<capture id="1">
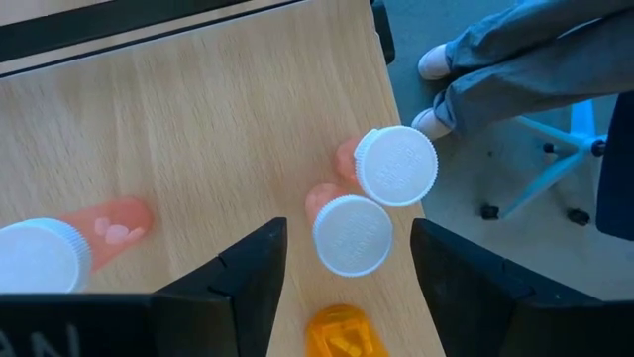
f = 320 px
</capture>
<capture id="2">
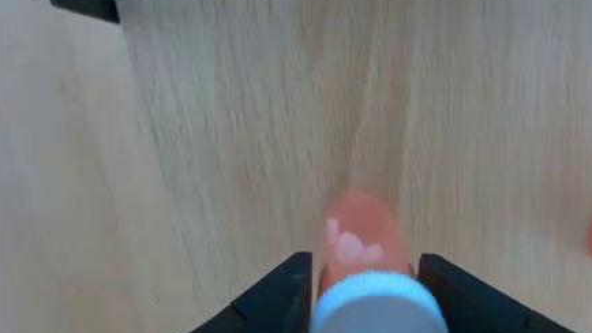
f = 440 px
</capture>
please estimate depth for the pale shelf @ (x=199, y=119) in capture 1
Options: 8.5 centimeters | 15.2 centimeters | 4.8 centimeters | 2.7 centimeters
15.2 centimeters
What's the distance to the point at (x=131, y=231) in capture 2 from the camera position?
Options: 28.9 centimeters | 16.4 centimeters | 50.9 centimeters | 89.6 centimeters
28.9 centimeters
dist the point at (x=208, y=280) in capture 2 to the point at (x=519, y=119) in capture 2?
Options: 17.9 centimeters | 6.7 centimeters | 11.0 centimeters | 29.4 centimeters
11.0 centimeters
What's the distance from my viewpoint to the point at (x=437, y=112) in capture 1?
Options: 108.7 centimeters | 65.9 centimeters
108.7 centimeters
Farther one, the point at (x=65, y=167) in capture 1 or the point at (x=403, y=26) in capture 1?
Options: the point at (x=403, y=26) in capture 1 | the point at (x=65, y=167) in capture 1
the point at (x=403, y=26) in capture 1
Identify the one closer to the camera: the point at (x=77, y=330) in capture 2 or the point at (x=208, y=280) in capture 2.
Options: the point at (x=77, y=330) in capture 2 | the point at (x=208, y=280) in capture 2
the point at (x=208, y=280) in capture 2
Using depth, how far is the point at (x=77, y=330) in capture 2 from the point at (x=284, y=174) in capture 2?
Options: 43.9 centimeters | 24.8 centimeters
24.8 centimeters
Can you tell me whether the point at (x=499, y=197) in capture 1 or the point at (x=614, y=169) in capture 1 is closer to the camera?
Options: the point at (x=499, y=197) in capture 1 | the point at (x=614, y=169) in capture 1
the point at (x=614, y=169) in capture 1
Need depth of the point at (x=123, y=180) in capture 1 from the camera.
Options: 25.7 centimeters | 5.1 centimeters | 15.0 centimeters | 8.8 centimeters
15.0 centimeters
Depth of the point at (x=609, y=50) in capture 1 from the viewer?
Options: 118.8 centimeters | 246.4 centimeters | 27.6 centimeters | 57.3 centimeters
57.3 centimeters
